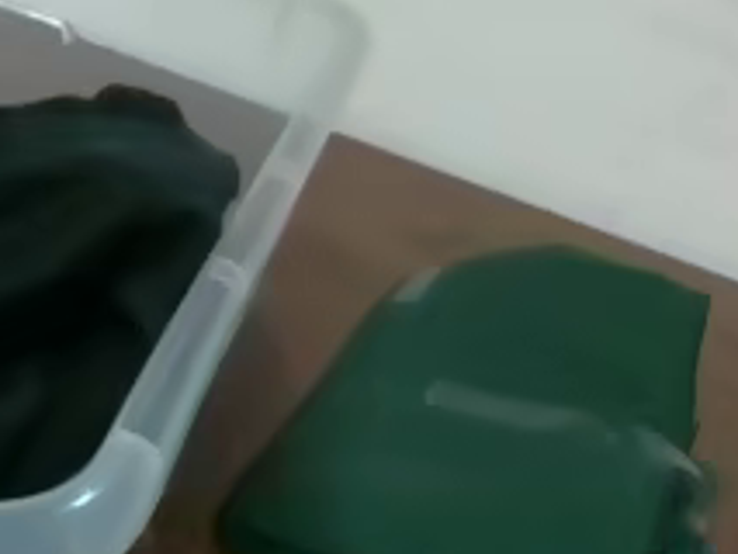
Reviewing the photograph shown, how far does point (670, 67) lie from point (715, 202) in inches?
3.24

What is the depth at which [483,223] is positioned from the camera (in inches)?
23.38

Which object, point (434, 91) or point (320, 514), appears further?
point (434, 91)

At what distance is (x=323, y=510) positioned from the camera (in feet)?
1.09

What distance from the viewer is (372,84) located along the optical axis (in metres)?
0.62

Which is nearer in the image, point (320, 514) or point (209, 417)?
point (320, 514)

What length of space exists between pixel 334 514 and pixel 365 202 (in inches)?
10.33

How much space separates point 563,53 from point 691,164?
0.10m

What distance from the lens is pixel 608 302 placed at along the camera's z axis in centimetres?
41.1

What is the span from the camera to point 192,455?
1.222 ft

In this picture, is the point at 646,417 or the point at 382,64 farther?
the point at 382,64

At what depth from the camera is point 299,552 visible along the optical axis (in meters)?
0.33

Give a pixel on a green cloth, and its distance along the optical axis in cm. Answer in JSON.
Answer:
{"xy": [511, 489], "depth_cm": 34.3}

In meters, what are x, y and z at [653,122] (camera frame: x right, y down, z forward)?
(0.153, -0.083, 0.606)

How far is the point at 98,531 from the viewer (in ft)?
0.58

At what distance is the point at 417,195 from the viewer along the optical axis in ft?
1.95

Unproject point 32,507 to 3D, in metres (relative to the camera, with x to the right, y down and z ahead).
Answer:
(-0.052, 0.036, 0.175)

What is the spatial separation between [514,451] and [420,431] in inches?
1.19
